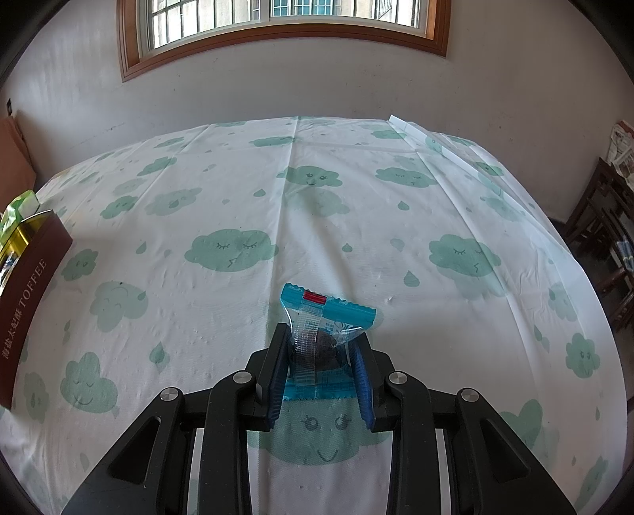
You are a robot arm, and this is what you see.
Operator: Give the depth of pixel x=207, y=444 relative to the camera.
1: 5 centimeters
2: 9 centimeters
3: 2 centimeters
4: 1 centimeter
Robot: 1
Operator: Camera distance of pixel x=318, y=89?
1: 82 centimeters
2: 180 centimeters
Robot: 1
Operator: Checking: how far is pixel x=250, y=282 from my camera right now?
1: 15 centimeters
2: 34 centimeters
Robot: 1
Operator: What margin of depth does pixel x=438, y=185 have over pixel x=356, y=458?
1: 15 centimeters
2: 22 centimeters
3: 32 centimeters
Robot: 1
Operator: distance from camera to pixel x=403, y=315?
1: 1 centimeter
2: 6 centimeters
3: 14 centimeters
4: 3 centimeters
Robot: 3
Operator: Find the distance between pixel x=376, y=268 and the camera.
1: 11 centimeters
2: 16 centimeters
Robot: 2
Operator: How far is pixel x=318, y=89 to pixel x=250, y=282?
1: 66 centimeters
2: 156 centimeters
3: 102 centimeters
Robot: 3
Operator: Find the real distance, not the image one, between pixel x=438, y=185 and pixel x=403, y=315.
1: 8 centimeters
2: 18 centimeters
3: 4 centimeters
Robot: 2
